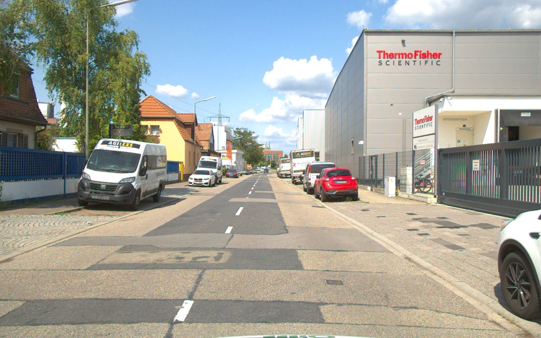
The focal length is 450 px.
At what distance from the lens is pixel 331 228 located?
11.7 metres

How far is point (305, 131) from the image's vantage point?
77.4m

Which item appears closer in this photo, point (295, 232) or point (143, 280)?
point (143, 280)

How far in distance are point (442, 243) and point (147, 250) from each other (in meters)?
5.80

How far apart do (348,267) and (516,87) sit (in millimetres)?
29684

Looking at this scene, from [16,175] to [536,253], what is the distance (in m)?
15.9

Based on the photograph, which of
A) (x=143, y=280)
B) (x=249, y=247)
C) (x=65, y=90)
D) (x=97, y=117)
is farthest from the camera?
(x=65, y=90)

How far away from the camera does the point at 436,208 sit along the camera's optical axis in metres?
16.2

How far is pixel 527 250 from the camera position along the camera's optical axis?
4.79m

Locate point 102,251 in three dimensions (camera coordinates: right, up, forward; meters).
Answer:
(-3.11, -1.47, 8.21)

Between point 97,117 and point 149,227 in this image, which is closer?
point 149,227

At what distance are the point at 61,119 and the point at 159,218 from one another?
12.2 metres

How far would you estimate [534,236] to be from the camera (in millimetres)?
4678

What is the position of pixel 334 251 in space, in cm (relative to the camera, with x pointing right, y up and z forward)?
(111, -151, 852)

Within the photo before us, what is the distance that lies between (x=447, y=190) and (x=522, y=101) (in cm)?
1460

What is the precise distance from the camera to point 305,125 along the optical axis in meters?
77.4

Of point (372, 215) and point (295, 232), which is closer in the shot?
point (295, 232)

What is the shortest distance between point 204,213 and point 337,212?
497 cm

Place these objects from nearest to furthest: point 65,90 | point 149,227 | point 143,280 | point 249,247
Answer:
point 143,280 < point 249,247 < point 149,227 < point 65,90

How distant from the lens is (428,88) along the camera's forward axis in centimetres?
3177

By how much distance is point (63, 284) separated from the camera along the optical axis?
5.86 m

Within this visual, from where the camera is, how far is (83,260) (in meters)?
7.50

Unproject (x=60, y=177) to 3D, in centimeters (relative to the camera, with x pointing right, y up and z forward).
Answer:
(-896, -45, 1899)
